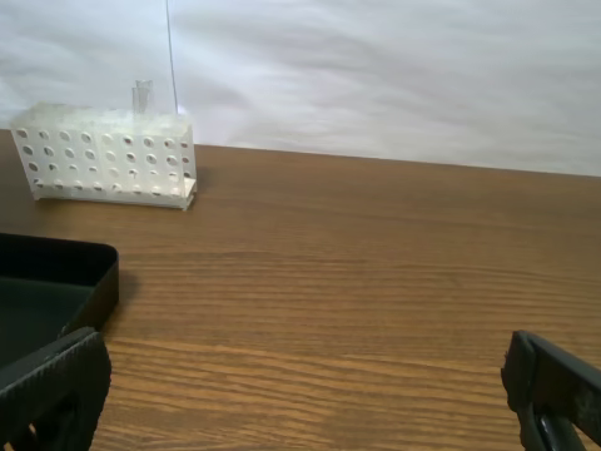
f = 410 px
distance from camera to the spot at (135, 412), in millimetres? About 261mm.
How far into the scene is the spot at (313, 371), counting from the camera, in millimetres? Close to 296mm.
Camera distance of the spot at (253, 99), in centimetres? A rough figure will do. It's about 60cm away.
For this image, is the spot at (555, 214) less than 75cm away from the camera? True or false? True
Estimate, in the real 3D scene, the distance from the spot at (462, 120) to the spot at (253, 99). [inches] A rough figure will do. I'd say 12in.
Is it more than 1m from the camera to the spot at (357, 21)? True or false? False
